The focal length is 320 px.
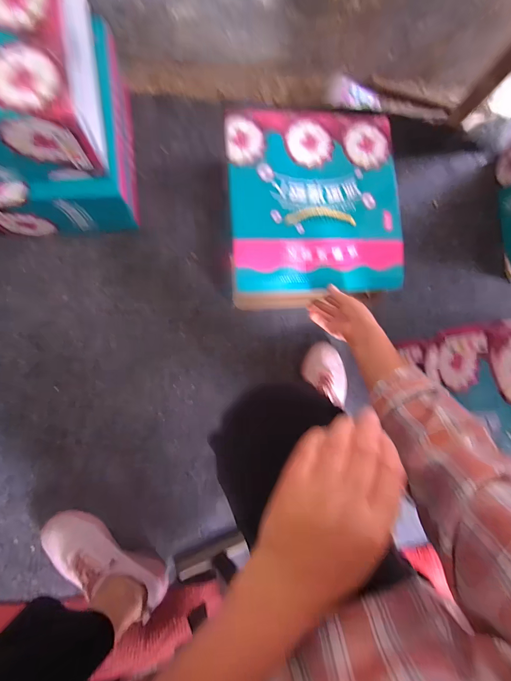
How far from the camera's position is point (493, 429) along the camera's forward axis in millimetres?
489

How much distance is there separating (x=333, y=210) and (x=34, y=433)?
735 millimetres

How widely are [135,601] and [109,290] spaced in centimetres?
57.3

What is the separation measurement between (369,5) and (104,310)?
82.7cm

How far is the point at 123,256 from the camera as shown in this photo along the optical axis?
0.692m

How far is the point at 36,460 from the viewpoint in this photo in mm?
627

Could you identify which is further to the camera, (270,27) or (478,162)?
(478,162)

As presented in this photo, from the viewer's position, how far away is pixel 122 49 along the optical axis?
68.7 cm

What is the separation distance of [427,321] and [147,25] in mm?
886

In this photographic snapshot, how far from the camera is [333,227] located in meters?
0.616

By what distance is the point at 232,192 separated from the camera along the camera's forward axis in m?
0.592

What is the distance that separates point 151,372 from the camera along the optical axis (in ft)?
2.219

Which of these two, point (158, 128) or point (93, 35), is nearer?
point (93, 35)

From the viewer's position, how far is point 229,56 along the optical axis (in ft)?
2.348

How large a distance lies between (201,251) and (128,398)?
0.354 meters

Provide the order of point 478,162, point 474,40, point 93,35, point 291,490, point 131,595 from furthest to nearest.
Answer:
point 478,162 → point 474,40 → point 93,35 → point 131,595 → point 291,490

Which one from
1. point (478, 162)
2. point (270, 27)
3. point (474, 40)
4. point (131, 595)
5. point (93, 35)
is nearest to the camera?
point (131, 595)

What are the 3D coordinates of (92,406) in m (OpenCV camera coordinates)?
(-0.330, 0.133, 0.645)

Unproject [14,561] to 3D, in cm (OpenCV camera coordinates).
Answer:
(-45.5, 41.9, 60.4)

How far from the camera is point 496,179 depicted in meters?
0.876

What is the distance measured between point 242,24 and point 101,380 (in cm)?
78.3

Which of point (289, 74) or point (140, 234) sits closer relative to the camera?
point (140, 234)

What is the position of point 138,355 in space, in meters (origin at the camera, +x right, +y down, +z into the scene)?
(-0.247, 0.031, 0.673)
